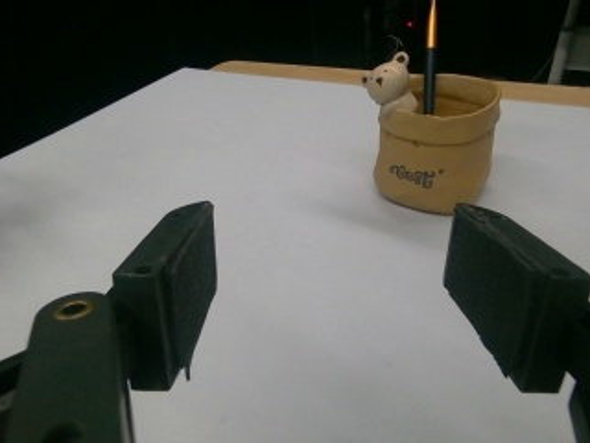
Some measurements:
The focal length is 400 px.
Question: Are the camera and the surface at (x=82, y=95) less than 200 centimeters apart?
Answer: yes

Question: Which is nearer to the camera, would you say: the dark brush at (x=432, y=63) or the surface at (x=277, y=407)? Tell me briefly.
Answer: The surface at (x=277, y=407), I think.

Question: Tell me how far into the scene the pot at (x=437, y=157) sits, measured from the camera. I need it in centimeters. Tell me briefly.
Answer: 25.6 centimeters or so.

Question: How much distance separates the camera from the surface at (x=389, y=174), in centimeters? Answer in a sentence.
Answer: The camera is 28.8 centimeters from the surface at (x=389, y=174).

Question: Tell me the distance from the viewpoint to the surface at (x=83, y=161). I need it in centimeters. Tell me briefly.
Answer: 46.6 centimeters.

